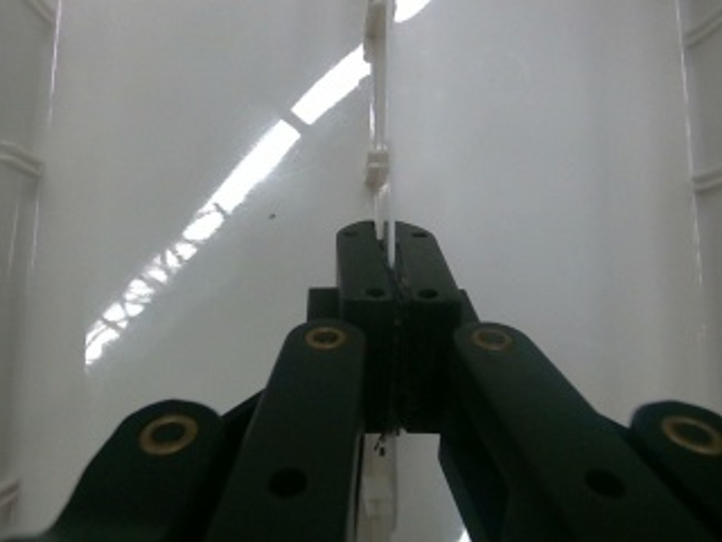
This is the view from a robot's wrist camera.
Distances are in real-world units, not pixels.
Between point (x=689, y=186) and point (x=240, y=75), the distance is 17.2 cm.
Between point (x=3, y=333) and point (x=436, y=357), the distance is 14.7 cm.
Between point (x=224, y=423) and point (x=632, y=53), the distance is 20.5 cm.
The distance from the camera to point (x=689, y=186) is 18.4 cm.
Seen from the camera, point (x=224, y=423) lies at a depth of 6.3 cm.
